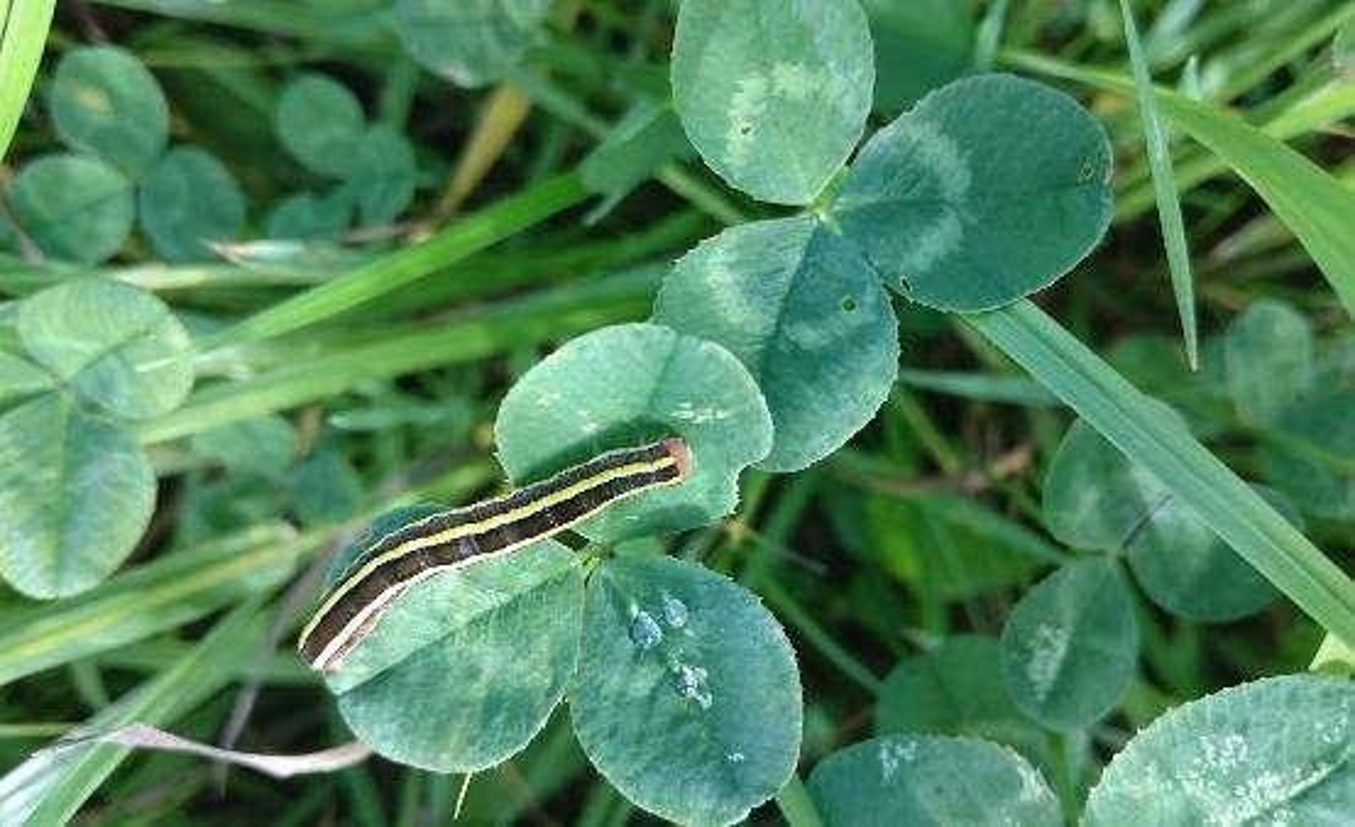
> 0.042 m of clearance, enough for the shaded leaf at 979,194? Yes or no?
Yes
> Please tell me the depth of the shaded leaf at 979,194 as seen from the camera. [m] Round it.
Around 0.22 m.
